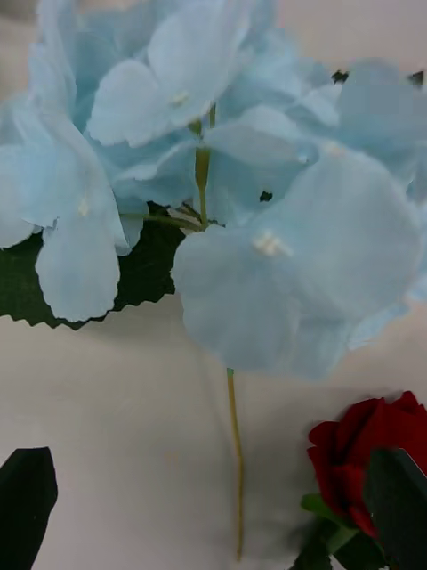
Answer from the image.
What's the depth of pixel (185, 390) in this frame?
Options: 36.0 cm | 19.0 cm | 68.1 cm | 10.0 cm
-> 19.0 cm
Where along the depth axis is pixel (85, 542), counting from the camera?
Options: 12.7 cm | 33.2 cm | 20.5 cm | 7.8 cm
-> 20.5 cm
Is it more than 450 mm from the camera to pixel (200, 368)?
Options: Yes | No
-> No
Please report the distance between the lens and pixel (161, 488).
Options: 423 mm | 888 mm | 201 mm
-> 201 mm
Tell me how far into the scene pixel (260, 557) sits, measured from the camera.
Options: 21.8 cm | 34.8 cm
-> 21.8 cm
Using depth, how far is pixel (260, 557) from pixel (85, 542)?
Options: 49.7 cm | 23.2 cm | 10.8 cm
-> 10.8 cm
